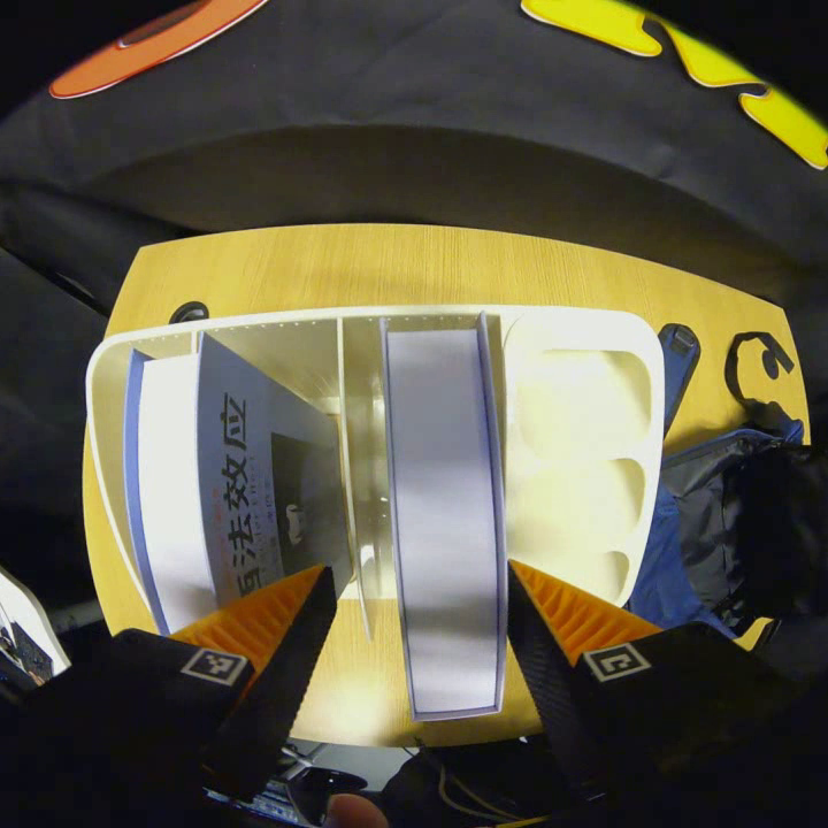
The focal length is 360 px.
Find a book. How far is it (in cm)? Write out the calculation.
Location: (446, 475)
Edges: (392, 521), (502, 514)
Size in pixels = sqrt((502 - 392)^2 + (521 - 514)^2) = 110 px
Actual size ≈ 3.4 cm
Depth = focal length * actual size / size in pixels = 360 * 3.4 / 110 = 11.1 cm
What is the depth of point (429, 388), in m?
0.112
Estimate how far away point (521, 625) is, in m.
0.107
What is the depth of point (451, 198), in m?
0.333
